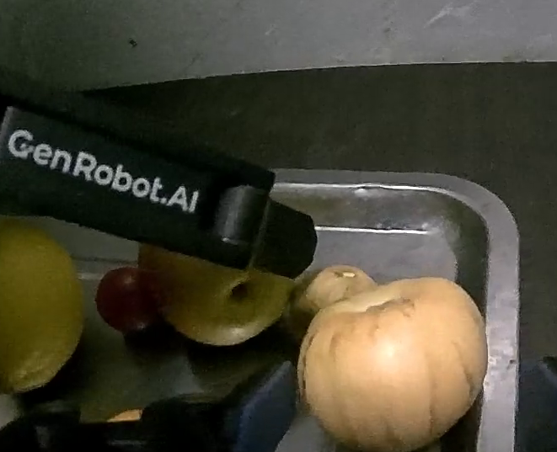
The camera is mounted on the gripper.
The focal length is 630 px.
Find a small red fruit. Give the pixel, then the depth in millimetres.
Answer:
<125, 300>, 197 millimeters
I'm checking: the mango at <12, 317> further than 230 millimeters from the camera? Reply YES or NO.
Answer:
NO
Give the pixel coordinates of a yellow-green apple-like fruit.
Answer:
<227, 305>
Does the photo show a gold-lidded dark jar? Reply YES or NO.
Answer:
NO
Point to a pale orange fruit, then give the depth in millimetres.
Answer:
<395, 364>, 115 millimeters
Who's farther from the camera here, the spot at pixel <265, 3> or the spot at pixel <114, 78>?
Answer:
the spot at pixel <114, 78>
